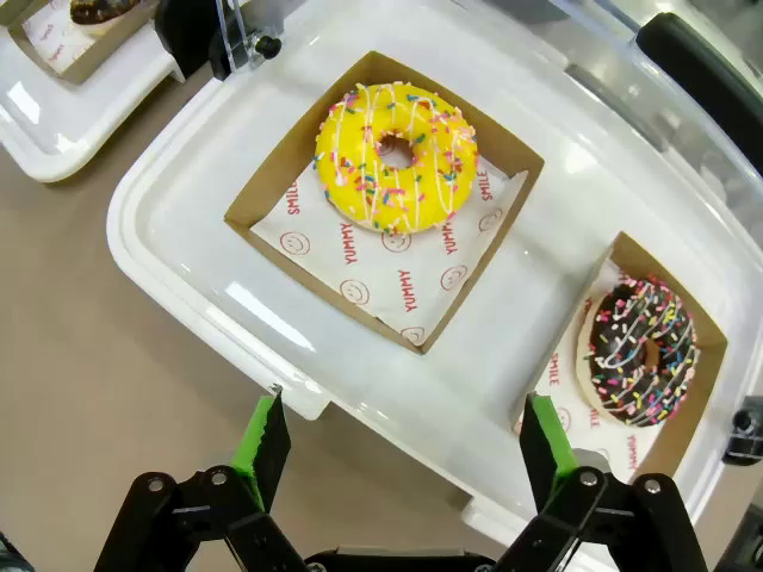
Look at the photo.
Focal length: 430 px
* **the yellow donut @ (388, 199) est. width (mm):** 90
* **est. distance the yellow donut @ (388, 199) to the sprinkled donut @ (637, 344) (mm):** 168
* **range to the yellow donut @ (388, 199) (mm):** 227
